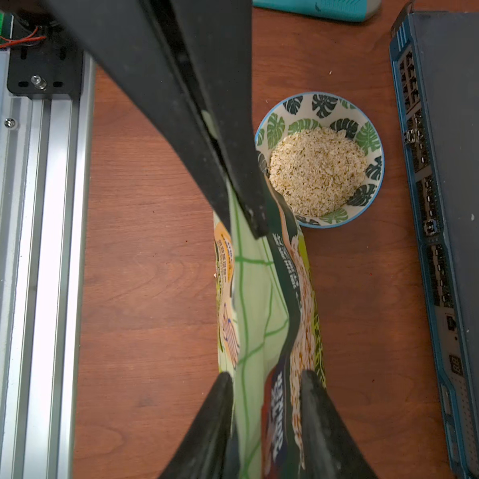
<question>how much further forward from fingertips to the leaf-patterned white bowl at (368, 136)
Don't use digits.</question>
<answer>twenty-one centimetres</answer>
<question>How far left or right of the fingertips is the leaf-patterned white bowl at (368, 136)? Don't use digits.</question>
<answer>right nine centimetres</answer>
